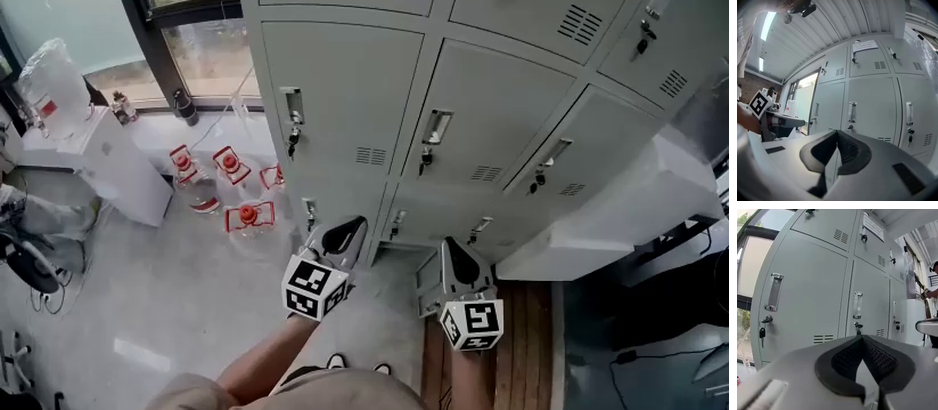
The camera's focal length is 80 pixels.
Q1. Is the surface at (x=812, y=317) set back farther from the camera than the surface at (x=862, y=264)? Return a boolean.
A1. False

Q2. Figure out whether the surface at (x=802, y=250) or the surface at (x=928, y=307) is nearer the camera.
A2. surface at (x=802, y=250)

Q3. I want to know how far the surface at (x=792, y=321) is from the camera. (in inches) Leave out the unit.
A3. 9.9

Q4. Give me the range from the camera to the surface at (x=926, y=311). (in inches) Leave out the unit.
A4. 61.5

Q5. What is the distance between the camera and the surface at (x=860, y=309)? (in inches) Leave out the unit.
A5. 13.3

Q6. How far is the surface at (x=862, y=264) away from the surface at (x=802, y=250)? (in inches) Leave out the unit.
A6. 10.3

